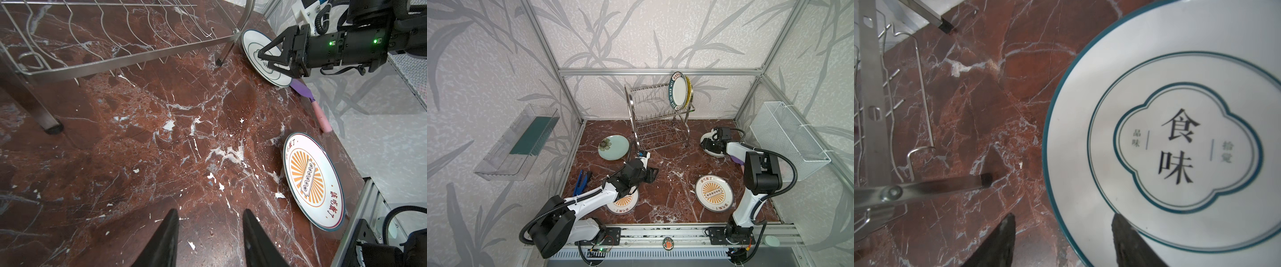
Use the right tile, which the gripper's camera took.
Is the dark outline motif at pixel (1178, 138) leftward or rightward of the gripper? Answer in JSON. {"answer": "right"}
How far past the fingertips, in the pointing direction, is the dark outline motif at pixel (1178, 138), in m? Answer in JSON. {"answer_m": 0.036}
